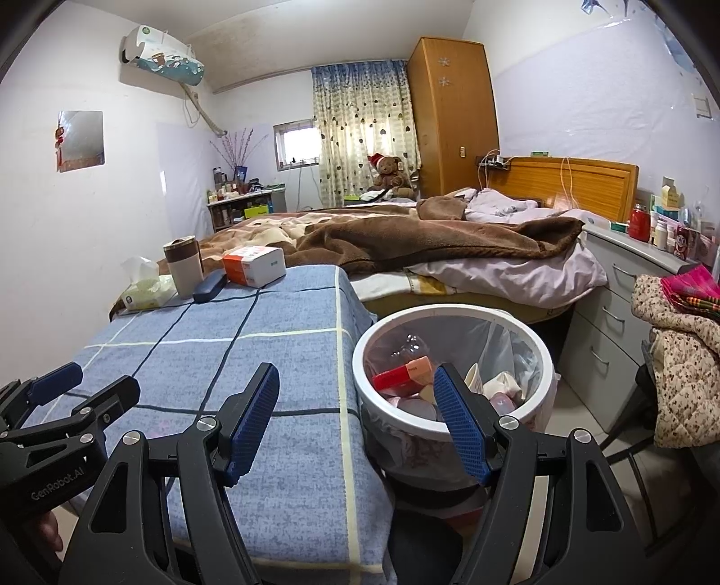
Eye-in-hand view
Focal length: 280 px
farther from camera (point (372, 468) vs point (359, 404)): Point (359, 404)
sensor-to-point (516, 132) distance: 148 centimeters
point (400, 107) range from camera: 227 centimeters
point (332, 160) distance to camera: 257 centimeters
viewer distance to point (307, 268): 64 centimeters
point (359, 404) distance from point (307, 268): 43 centimeters
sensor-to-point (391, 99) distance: 225 centimeters
